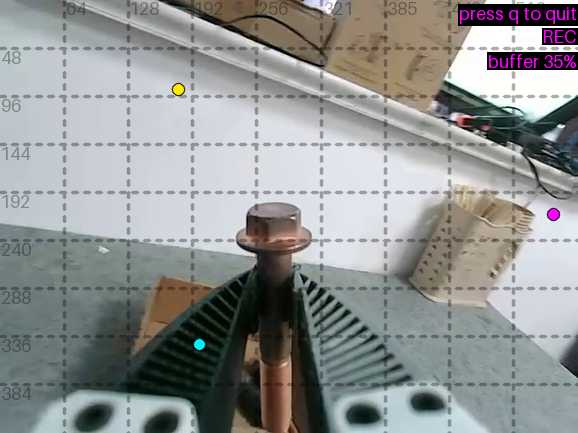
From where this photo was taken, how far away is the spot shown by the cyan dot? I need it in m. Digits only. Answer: 0.096
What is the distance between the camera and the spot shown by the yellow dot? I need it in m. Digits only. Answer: 0.435
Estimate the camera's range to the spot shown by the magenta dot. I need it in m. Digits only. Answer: 0.779
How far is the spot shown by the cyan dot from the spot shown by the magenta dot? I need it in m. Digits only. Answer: 0.861
